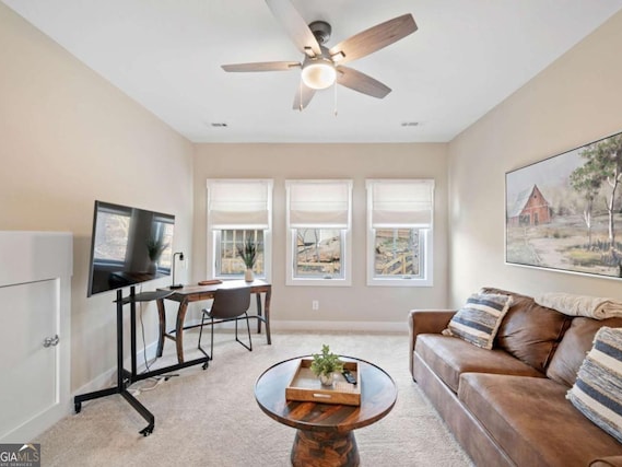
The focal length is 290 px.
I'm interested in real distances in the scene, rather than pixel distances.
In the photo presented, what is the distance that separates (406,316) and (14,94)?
4.36 metres

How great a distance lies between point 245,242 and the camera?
4.29 meters

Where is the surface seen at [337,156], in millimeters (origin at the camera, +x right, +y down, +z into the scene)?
(381, -1086, 4146)

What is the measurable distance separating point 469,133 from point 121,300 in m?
3.96

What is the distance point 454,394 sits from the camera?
185 cm

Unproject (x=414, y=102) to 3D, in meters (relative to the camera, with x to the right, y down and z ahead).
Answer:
(1.05, -1.32, 2.92)

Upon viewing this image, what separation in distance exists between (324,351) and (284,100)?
7.75ft

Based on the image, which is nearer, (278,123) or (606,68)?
(606,68)

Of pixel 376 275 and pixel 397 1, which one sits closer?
pixel 397 1

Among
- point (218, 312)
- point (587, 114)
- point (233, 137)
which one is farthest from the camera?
point (233, 137)

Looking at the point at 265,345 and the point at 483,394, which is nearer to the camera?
the point at 483,394

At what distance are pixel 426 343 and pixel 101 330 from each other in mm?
2741

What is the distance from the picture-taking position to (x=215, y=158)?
4.24m

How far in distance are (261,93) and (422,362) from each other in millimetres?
2783

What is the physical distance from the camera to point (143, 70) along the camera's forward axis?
8.05ft

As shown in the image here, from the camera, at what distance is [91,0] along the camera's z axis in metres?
1.75

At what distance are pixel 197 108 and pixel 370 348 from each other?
3.31m

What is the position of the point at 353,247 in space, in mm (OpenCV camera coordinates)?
(611, 202, 4122)

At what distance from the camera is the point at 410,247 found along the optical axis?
416cm

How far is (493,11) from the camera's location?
1735 mm

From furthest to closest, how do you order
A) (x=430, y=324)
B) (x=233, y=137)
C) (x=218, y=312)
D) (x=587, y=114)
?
(x=233, y=137)
(x=218, y=312)
(x=430, y=324)
(x=587, y=114)

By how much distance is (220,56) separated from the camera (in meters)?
2.25

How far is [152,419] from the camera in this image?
200cm
